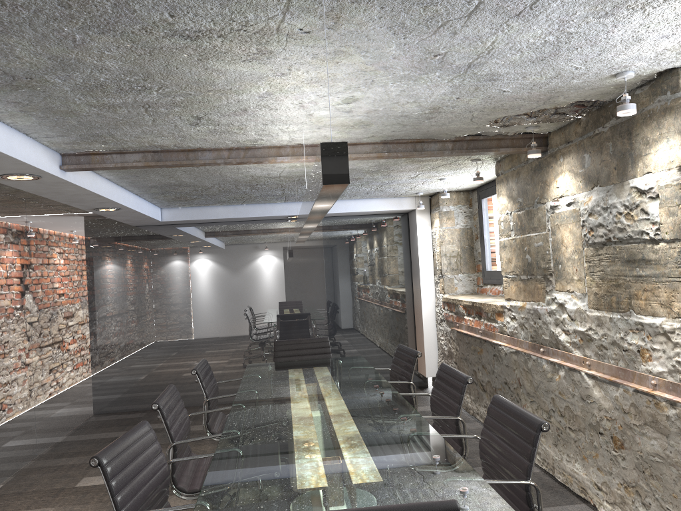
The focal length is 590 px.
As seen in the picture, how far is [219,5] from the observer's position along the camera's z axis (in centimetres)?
163

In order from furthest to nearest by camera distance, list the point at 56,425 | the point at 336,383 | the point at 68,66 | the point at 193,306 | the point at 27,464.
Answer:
the point at 193,306 > the point at 56,425 > the point at 27,464 > the point at 336,383 > the point at 68,66

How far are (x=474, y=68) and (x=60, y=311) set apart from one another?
4.77 metres

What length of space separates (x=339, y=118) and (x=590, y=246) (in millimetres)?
1499

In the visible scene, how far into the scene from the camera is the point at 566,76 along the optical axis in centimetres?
245

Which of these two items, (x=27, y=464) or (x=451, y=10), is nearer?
(x=451, y=10)

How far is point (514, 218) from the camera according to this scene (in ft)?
13.6

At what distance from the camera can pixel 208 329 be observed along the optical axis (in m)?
6.53

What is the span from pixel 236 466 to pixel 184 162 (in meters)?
1.87

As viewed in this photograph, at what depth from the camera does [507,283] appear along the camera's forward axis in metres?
4.33

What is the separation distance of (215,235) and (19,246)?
216cm

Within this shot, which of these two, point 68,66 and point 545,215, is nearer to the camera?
point 68,66

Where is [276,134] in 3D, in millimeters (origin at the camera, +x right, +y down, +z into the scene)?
(-343, -651, 3182)

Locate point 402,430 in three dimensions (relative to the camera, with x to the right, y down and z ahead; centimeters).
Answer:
(26, 74, 250)

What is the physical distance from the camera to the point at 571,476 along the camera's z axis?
11.4 ft

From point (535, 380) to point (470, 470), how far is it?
208cm

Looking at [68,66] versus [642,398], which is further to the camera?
[642,398]

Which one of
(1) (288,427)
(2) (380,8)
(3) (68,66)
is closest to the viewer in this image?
(2) (380,8)

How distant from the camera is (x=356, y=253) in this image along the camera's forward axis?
22.0 feet

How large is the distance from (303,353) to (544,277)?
2134 mm

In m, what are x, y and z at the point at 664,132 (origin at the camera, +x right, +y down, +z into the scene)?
(1.38, -0.52, 2.51)

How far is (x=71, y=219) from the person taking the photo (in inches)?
238

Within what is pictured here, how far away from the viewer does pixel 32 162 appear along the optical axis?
2.95 m
